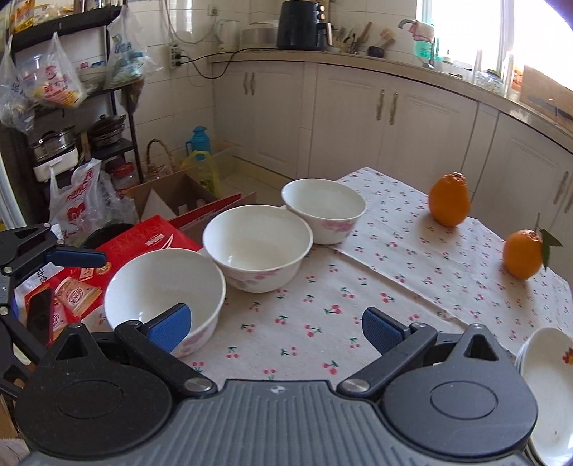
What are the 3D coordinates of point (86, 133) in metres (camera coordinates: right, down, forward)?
(-0.997, -0.587, 1.042)

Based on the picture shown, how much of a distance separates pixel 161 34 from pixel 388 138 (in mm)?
1434

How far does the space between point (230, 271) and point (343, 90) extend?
1.130 metres

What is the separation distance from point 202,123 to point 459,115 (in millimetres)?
1584

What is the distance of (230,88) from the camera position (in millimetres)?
1499

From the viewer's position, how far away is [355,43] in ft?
3.977

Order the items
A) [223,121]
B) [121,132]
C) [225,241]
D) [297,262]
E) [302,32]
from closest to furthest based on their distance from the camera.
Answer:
[297,262], [225,241], [302,32], [121,132], [223,121]

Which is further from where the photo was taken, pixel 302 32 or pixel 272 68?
pixel 272 68

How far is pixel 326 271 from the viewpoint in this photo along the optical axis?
0.312m

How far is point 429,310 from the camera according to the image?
0.875 feet

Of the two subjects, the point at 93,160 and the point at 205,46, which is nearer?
the point at 93,160

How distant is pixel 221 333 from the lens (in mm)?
240

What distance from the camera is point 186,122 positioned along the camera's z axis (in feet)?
5.244

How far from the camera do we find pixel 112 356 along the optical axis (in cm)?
7.7

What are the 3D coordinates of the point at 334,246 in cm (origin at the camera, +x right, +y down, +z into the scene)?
(7.5, 0.1, 34.6)

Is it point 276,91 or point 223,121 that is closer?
point 276,91

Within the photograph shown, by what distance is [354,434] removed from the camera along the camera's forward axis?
0.038 metres

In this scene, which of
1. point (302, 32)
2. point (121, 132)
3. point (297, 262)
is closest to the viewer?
point (297, 262)

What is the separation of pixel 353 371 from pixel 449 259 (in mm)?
245

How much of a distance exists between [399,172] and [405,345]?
3.783 ft

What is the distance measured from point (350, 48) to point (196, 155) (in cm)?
112.7

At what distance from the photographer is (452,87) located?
0.678 meters

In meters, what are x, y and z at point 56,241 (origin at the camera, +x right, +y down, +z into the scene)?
(-0.196, -0.004, 0.176)
